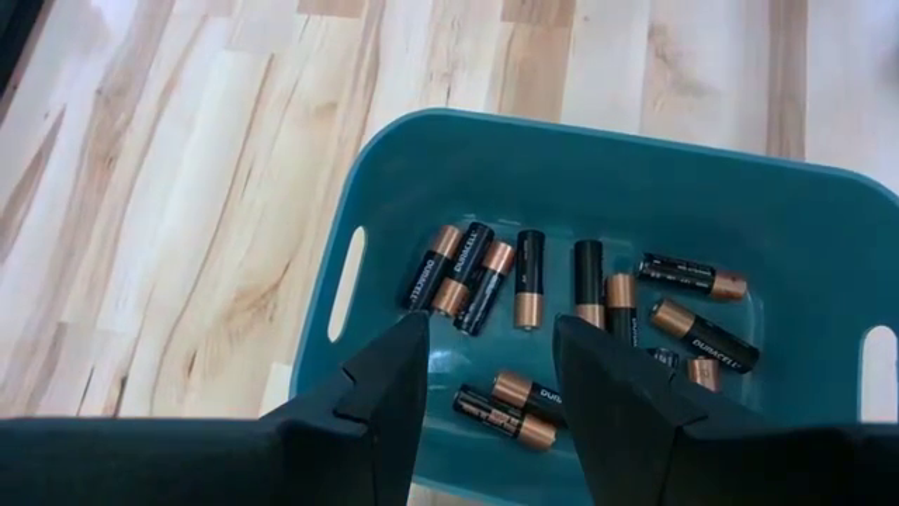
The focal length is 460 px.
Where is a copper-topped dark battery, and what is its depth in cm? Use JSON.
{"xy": [717, 343], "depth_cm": 21.0}
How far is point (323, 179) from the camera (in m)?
0.26
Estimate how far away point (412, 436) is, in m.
0.08
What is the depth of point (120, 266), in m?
0.26
